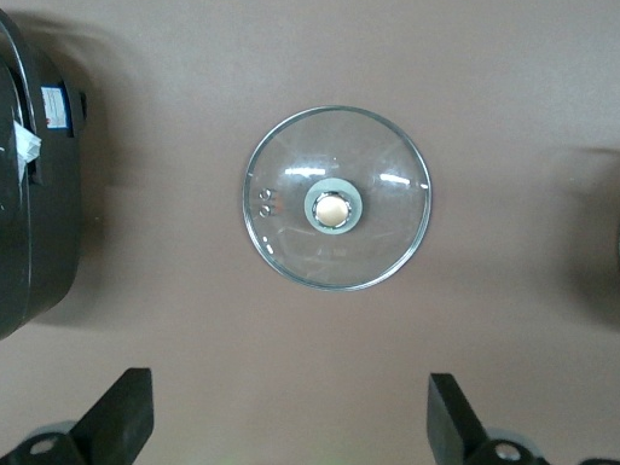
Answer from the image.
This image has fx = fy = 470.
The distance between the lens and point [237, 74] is 58 cm.
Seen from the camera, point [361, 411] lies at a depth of 67 cm.
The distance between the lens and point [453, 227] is 60 cm.
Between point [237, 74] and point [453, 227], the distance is 34 cm.
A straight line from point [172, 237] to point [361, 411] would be 36 cm long.
